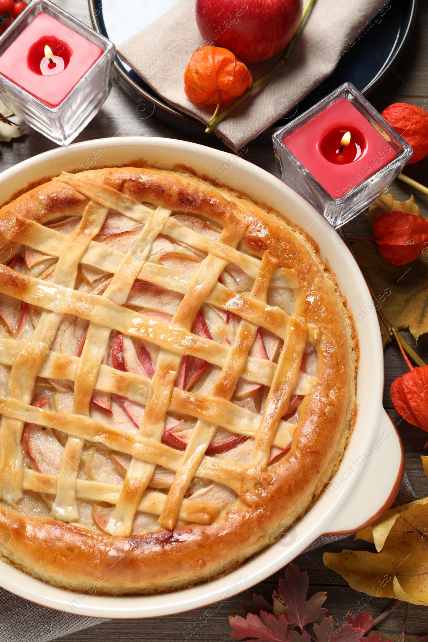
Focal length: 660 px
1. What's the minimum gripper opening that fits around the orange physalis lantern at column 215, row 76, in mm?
About 46 mm
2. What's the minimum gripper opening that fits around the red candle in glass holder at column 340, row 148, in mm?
About 64 mm
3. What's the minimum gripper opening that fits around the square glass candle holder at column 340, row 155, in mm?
About 79 mm
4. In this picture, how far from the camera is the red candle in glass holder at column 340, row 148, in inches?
About 17.7 in
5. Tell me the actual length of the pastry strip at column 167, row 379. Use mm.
About 213 mm
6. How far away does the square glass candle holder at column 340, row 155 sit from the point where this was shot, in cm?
About 45.0 cm
